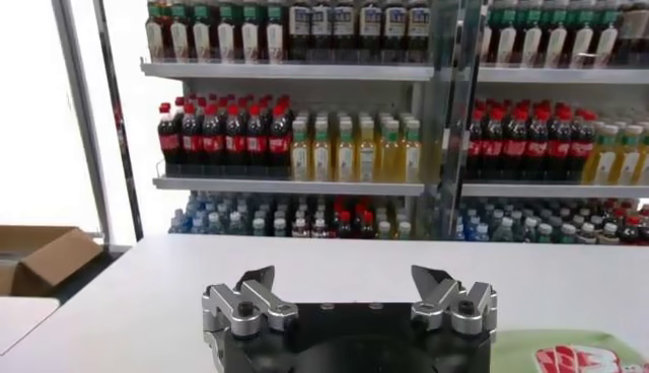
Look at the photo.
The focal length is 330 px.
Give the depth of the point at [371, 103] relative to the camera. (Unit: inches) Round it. 53
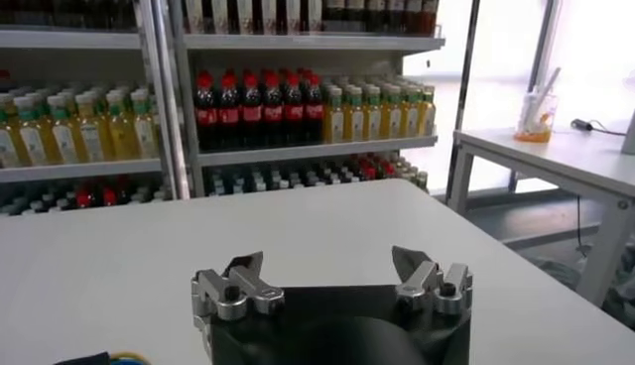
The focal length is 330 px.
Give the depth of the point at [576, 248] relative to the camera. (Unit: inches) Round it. 55
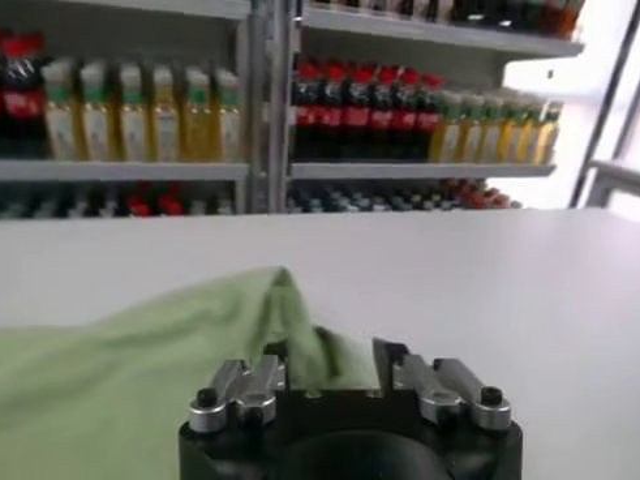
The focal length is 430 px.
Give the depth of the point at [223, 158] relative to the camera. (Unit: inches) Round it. 41
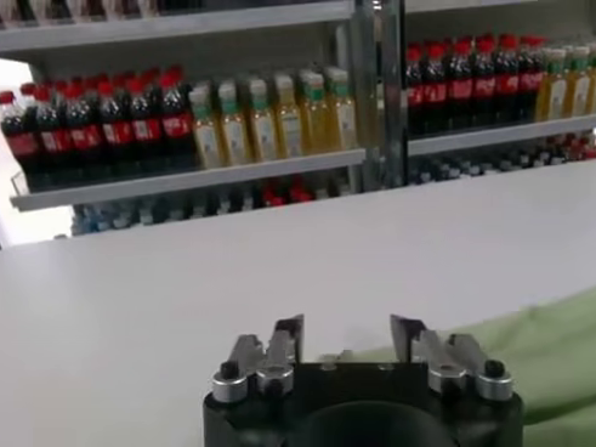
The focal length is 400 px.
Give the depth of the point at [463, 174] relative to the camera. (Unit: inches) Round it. 46
